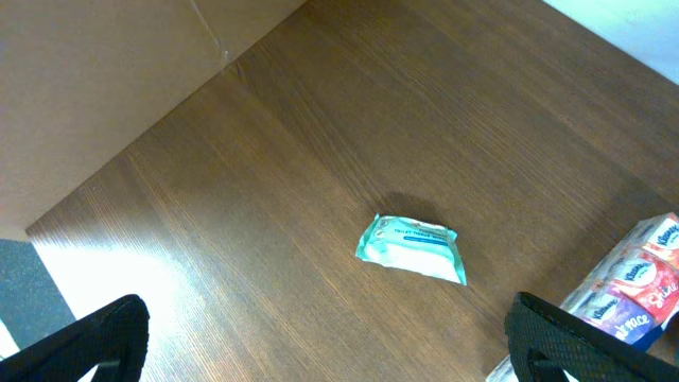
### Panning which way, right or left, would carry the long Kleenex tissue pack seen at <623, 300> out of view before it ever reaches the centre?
Left

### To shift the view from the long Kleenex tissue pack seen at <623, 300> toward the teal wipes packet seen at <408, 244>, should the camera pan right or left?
Left

